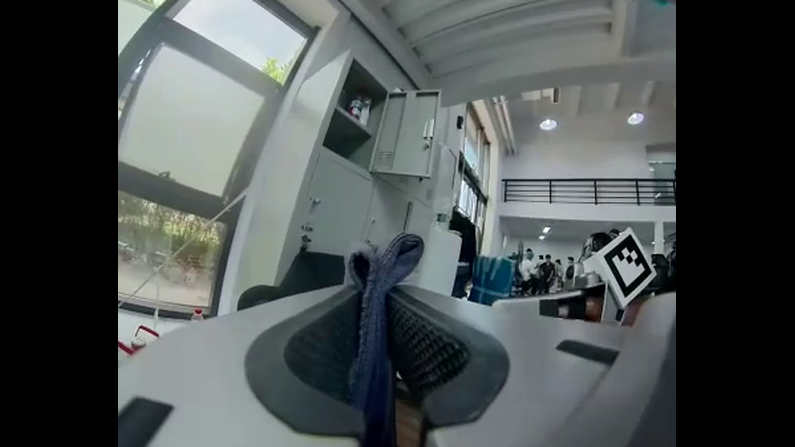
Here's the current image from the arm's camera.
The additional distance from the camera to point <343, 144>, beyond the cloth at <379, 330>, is 85 cm.
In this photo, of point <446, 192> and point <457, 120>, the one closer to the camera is point <446, 192>.
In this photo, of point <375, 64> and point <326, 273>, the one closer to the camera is point <326, 273>.
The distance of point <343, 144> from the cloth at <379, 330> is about 100 cm.
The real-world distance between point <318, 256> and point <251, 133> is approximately 100 cm.
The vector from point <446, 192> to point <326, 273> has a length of 117 cm.
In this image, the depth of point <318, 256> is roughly 61 cm.
